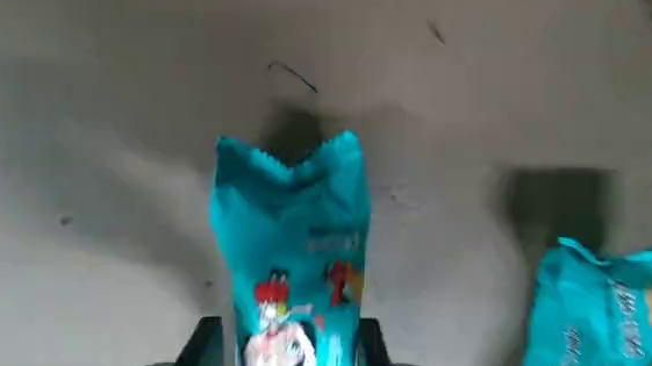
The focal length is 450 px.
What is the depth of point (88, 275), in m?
0.162
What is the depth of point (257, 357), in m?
0.131
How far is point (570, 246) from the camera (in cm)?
16.4
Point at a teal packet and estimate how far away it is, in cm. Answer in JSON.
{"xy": [289, 225], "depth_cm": 13.4}
